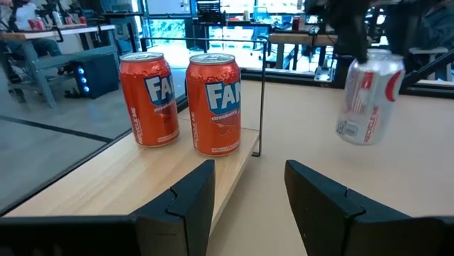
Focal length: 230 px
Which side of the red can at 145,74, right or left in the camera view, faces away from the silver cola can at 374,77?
left

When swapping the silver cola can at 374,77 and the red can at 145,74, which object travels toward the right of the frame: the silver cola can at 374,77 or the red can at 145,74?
the red can

